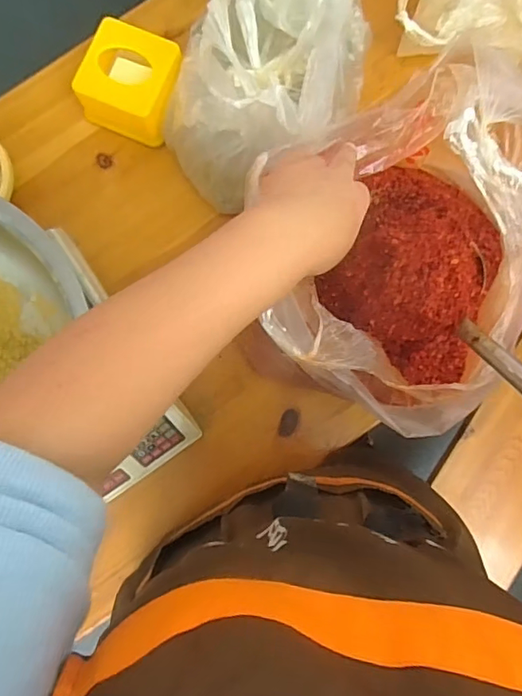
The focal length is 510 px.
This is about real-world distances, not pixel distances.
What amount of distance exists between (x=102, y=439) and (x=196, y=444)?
1.347 ft

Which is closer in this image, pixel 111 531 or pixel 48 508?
pixel 48 508

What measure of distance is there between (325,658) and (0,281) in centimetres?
54.2

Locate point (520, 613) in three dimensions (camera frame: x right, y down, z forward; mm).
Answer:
(130, 133, 257)

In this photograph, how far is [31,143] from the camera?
0.744 m

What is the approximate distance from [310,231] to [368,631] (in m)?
0.238

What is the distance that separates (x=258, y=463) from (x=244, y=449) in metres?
0.026

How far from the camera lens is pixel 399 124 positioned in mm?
482

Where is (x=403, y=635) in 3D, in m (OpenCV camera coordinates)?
(0.062, 0.124, 0.222)

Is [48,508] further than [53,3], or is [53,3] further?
[53,3]

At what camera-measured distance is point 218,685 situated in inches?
6.90

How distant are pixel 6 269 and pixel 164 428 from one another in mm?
257

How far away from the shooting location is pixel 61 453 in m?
0.269

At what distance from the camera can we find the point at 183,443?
2.141 ft

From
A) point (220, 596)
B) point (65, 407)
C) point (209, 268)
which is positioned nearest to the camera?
point (220, 596)

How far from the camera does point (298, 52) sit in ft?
2.000

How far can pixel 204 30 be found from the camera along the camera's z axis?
48.7cm

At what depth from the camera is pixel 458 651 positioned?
8.53 inches

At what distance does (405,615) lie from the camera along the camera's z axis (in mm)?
231

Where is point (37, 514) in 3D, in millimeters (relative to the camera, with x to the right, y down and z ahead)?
(-103, 77, 237)

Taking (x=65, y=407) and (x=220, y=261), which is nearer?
(x=65, y=407)

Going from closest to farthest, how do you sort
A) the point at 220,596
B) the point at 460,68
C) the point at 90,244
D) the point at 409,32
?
the point at 220,596 < the point at 460,68 < the point at 409,32 < the point at 90,244

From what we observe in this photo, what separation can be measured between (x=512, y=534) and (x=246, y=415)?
0.608 m
